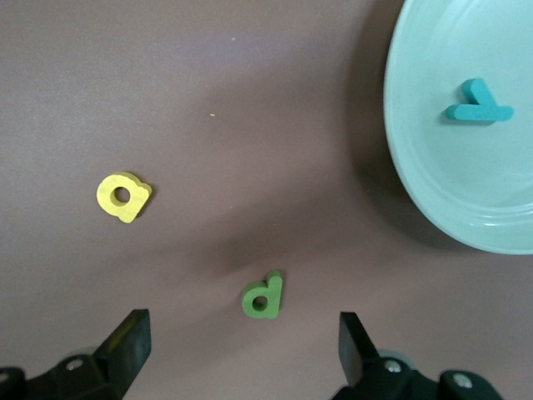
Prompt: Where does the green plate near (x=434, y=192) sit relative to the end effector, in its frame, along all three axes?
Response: 10.8 cm right, 6.2 cm up, 3.0 cm forward.

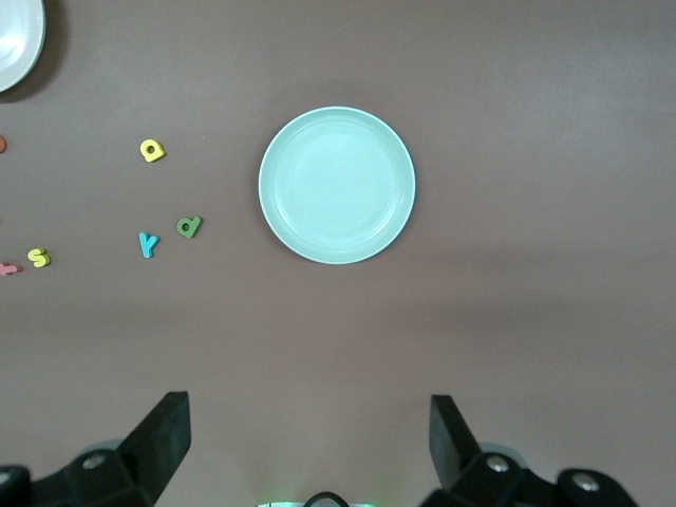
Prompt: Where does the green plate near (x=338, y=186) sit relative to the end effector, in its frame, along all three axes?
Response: 1.2 cm right, 10.6 cm up, 39.0 cm forward.

